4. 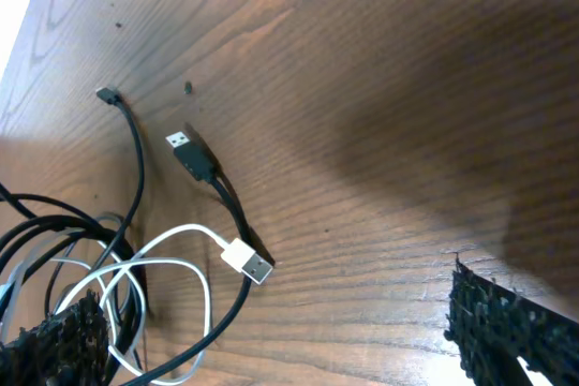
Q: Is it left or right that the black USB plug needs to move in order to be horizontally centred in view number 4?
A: right
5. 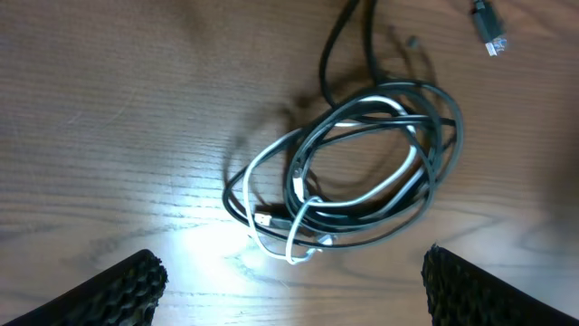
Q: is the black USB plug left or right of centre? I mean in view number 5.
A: right
